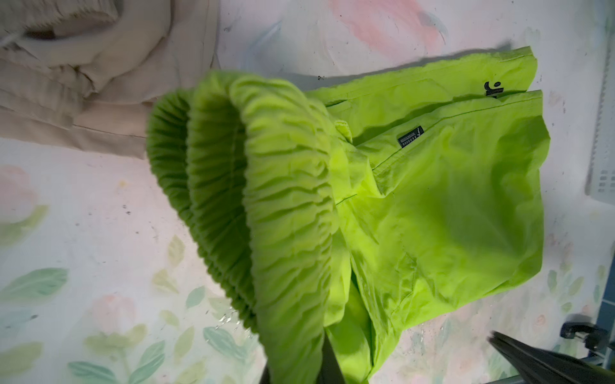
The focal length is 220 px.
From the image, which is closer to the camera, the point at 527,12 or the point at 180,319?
the point at 180,319

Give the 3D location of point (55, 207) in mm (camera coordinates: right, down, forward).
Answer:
(-221, -2, 195)

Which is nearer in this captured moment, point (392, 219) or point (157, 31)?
point (157, 31)

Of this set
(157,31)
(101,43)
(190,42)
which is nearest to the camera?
(101,43)

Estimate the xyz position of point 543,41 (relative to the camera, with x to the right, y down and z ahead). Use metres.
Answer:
(0.386, -0.248, 0.344)

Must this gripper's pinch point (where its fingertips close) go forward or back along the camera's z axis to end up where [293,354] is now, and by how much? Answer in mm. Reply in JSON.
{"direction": "back", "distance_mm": 31}

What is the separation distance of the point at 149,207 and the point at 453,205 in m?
0.38

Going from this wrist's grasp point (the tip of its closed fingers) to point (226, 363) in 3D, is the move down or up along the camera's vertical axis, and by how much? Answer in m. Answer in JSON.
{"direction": "down", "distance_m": 0.126}

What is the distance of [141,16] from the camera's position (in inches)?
6.30

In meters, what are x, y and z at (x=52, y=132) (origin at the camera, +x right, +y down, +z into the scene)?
(-0.212, -0.062, 0.185)

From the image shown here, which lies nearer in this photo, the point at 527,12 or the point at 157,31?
the point at 157,31

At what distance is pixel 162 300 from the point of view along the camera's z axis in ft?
0.76

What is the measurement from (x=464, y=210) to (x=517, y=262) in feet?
0.39

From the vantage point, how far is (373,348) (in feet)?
0.80

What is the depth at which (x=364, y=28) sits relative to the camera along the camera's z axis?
25.3 centimetres

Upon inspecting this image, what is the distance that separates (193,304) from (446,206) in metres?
0.34

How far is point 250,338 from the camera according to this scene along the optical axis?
0.878 ft

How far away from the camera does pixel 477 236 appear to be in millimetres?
310

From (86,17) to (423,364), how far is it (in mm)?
560

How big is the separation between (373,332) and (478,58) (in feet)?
1.20

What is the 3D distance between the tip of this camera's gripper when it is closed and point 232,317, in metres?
0.20

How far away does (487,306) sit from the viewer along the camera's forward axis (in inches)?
15.59

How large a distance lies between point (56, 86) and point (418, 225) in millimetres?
369

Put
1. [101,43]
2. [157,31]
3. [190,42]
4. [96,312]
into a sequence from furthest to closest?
[96,312]
[190,42]
[157,31]
[101,43]

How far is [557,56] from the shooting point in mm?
359

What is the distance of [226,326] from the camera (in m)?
0.26

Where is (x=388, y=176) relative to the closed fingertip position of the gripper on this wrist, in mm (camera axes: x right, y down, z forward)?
(106, -85, 163)
